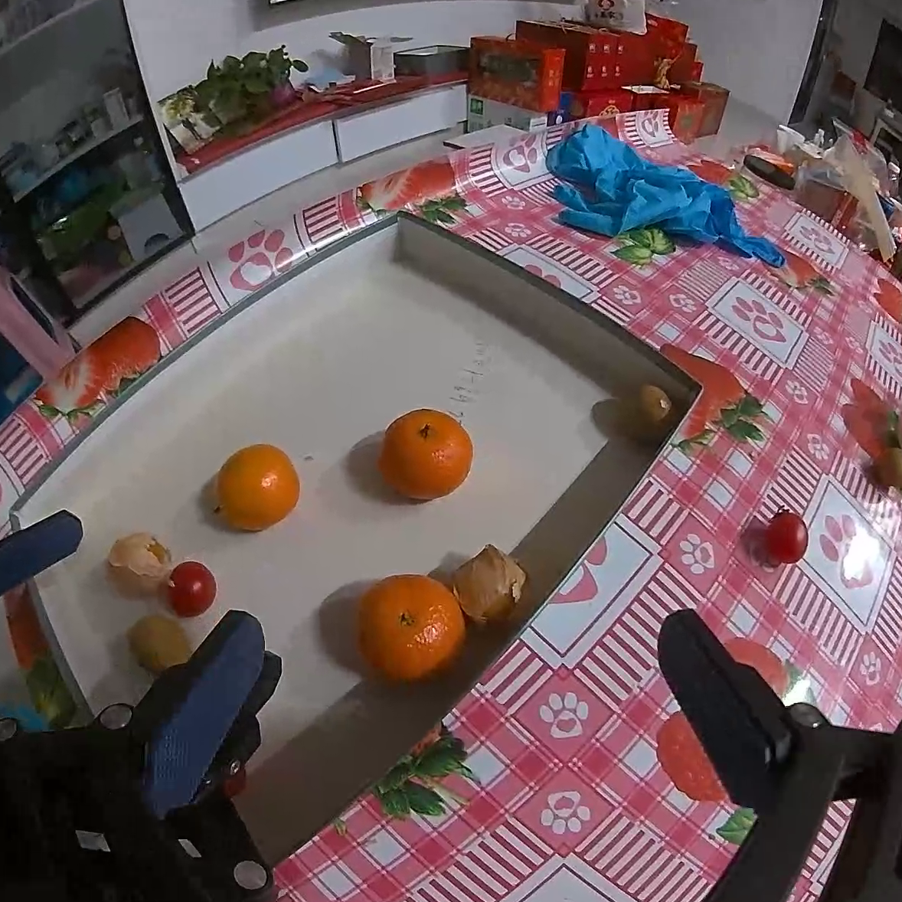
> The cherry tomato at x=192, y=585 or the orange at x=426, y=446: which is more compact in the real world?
the cherry tomato
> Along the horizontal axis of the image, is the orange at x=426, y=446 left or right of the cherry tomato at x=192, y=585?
right
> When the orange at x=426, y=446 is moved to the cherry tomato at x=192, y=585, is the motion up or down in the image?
down
